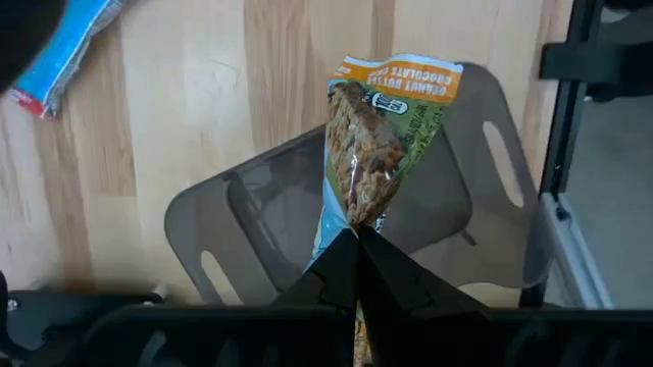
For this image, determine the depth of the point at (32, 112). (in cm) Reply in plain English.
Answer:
The point at (32, 112) sits about 24.0 cm away.
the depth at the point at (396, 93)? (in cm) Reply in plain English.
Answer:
It's 10.6 cm away.
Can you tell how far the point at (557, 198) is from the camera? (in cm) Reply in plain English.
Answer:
The camera is 26.7 cm from the point at (557, 198).
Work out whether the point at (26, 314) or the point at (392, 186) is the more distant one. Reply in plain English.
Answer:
The point at (26, 314) is the more distant one.
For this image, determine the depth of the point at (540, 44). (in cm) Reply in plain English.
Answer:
Estimated at 24.0 cm.
